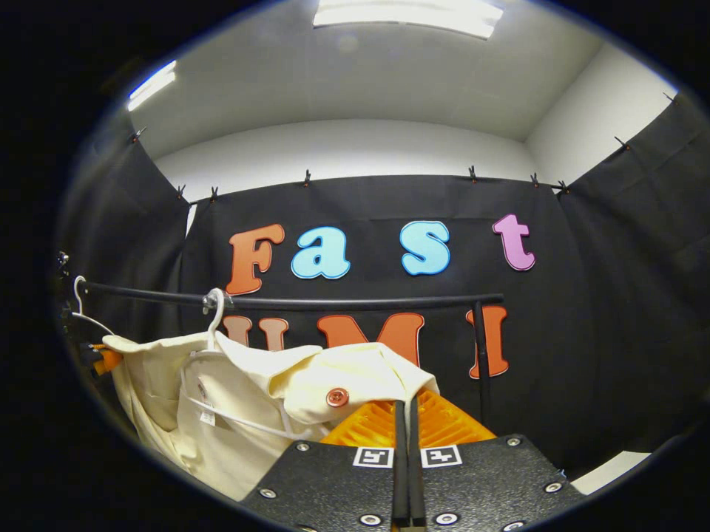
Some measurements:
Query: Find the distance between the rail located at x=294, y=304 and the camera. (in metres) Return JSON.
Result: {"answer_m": 0.319}
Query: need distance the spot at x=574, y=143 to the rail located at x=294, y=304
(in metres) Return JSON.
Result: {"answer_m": 3.244}
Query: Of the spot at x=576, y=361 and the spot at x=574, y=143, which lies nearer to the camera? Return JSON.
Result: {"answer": "spot at x=576, y=361"}
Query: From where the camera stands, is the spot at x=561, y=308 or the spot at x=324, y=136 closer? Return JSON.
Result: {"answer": "spot at x=561, y=308"}
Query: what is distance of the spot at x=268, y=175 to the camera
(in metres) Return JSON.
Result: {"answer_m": 1.868}
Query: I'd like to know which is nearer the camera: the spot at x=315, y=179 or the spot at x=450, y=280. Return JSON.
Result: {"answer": "spot at x=450, y=280"}
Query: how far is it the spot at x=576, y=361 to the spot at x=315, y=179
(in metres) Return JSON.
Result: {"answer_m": 1.705}
